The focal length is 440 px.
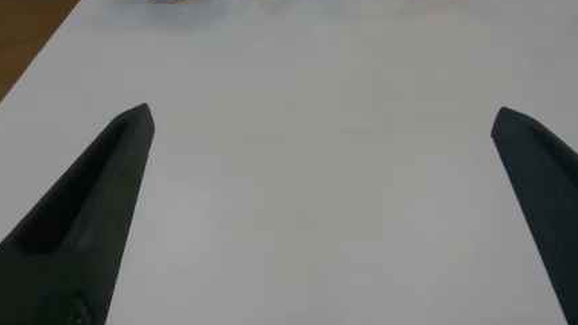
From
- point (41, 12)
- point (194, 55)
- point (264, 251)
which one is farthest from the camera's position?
point (41, 12)

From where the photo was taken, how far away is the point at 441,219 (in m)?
0.274

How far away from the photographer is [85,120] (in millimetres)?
340

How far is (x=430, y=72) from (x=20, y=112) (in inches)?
13.62

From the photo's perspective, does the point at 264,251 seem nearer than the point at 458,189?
Yes

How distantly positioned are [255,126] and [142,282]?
14.1cm

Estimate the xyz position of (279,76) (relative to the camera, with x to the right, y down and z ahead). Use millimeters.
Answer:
(-8, -76, 378)

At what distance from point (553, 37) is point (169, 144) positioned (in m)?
0.383

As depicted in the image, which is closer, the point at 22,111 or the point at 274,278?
the point at 274,278

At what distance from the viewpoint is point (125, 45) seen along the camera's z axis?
0.415 meters

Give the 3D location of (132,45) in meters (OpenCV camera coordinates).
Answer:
(-0.151, -0.114, 0.415)

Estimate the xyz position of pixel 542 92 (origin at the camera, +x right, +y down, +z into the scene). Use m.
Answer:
(0.213, -0.059, 0.361)

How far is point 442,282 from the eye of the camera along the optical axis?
0.246 metres

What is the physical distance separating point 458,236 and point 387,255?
0.047 meters

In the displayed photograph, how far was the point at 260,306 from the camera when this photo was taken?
0.237 metres

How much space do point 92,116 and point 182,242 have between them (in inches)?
5.82

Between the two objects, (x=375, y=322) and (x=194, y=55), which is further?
(x=194, y=55)

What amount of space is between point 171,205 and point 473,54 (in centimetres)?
30.4

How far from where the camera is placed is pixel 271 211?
0.916ft

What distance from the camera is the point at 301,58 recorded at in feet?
1.302

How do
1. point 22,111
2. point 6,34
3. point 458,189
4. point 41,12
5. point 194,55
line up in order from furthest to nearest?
point 41,12
point 6,34
point 194,55
point 22,111
point 458,189

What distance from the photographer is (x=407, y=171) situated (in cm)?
30.1

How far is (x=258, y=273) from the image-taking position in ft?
0.822
